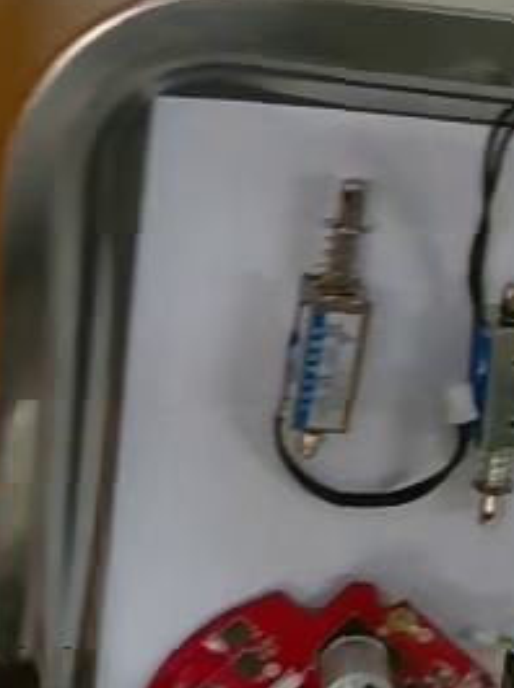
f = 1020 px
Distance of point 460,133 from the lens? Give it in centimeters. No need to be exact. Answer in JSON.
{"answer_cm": 21}
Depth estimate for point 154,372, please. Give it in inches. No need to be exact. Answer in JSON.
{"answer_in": 9}
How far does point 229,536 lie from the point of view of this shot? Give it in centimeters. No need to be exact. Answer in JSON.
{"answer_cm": 24}
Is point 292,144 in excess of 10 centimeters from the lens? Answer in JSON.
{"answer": true}
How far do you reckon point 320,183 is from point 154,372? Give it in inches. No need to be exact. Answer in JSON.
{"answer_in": 2}
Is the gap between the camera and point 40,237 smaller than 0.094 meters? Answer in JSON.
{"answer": false}
